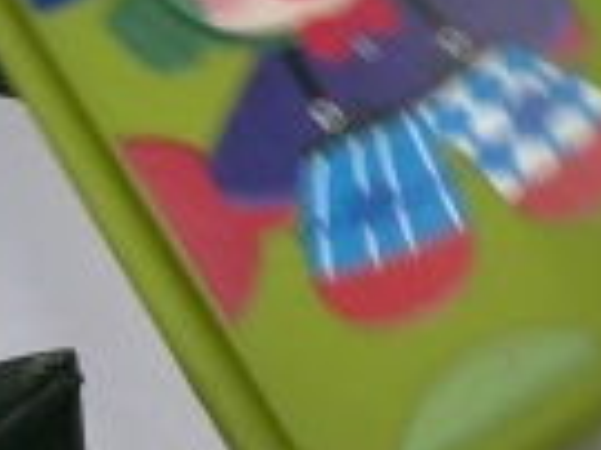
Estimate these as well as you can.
| deeper of the point at (86, 122) and the point at (109, 412) | point at (109, 412) |
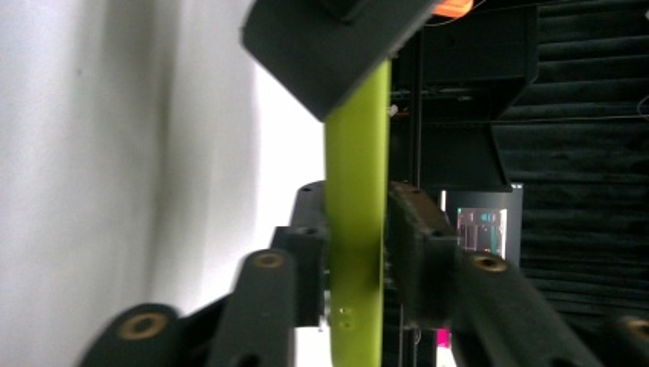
| deeper of the point at (63, 31) and the point at (149, 297) | point at (149, 297) |
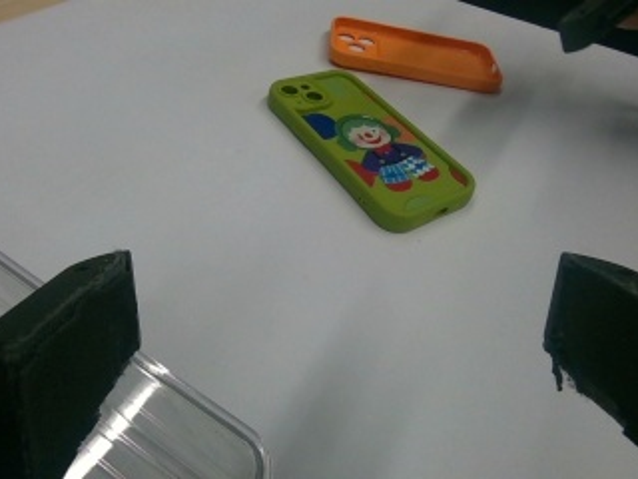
| deeper of the point at (54, 40) and the point at (64, 212) | point at (54, 40) |
